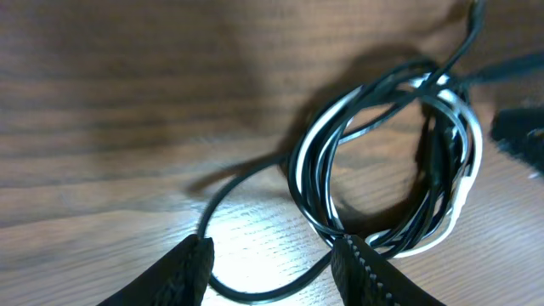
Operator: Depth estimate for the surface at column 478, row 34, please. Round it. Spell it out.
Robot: nineteen centimetres
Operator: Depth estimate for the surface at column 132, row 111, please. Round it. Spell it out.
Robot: thirteen centimetres
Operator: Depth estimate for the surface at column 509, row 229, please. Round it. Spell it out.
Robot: twenty-two centimetres
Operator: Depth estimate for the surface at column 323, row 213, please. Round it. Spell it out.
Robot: fifteen centimetres
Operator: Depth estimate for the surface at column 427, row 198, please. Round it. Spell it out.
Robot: eighteen centimetres
